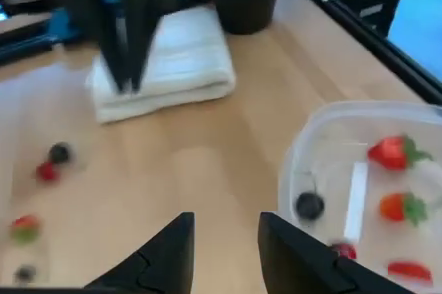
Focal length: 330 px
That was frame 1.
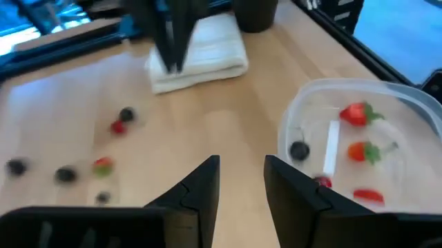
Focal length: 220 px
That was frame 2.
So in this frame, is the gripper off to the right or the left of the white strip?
left
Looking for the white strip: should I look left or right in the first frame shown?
right
